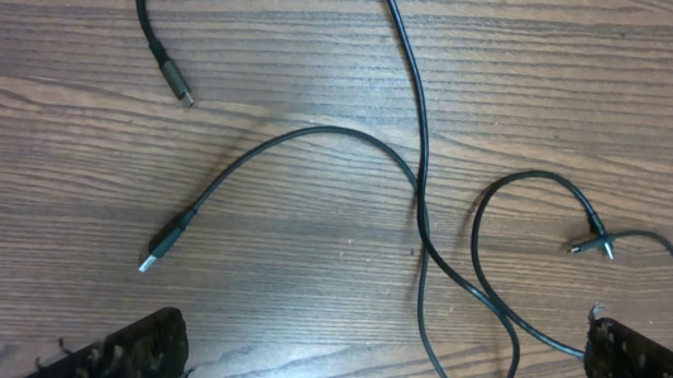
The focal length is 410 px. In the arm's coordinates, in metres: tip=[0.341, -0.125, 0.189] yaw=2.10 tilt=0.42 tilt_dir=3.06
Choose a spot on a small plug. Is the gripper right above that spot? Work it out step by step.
Small plug: pixel (167, 237)
Going straight down, the gripper lands at: (320, 206)
Gap right in the image ≈ -0.096 m
Gap up in the image ≈ -0.016 m
Image right, in the arm's axes = (cos(yaw), sin(yaw)) = (cos(2.10), sin(2.10)) = (-0.505, 0.863)
Image up, in the arm's axes = (-sin(yaw), cos(yaw)) = (-0.863, -0.505)
Move = gap right * image right + gap up * image up = -0.096 * (-0.505, 0.863) + (-0.016) * (-0.863, -0.505) = (0.062, -0.075) m
New position = tip + move = (0.341, -0.125) + (0.062, -0.075) = (0.403, -0.200) m
Distance to move = sqrt(0.062^2 + (-0.075)^2) = 0.097 m
Lined up (within 0.02 m)? 0.097 >= 0.02, so no
